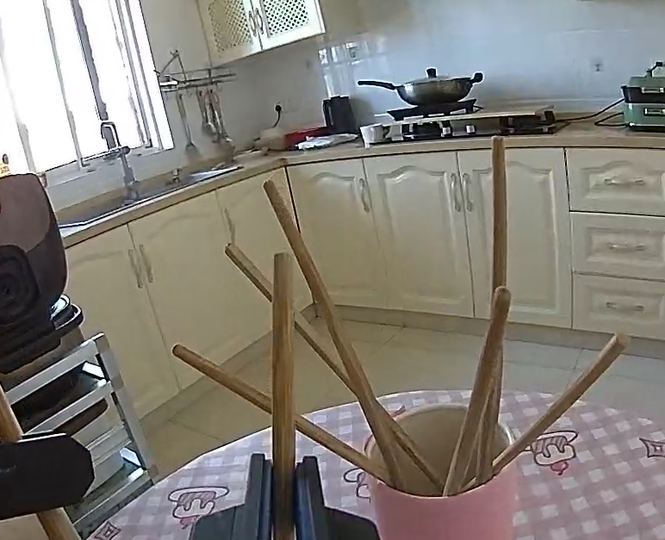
measured depth of pixel <425, 439>	1 ft.
pixel <497, 80> depth (from camera)	7 ft.
pixel <177, 431> distance from lens	6 ft.
pixel <435, 342> z-depth	7 ft.
pixel <143, 36> depth from viewpoint	8 ft.
